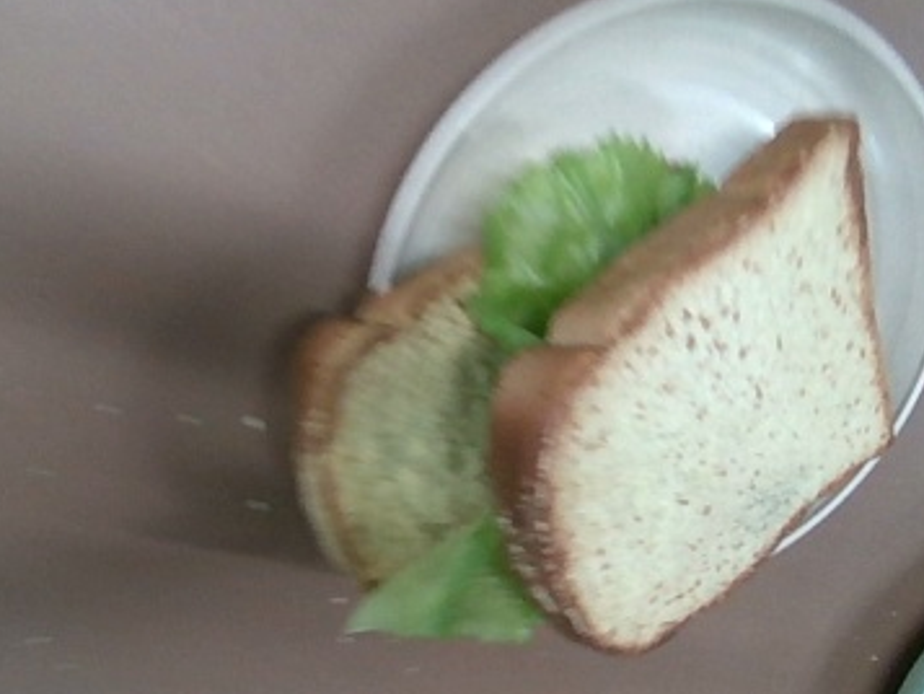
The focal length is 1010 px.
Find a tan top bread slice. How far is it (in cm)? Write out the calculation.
Position in the image: (705, 394)
Endpoints: (515, 565), (865, 253)
Size in pixels = √((865 - 515)² + (565 - 253)²) = 469 px
Real size ≈ 12.1 cm
Distance = focal length · real size / size in pixels = 1010 · 12.1 / 469 = 26.1 cm
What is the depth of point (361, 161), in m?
0.302
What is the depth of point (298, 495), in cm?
33.9
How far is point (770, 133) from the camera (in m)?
0.315
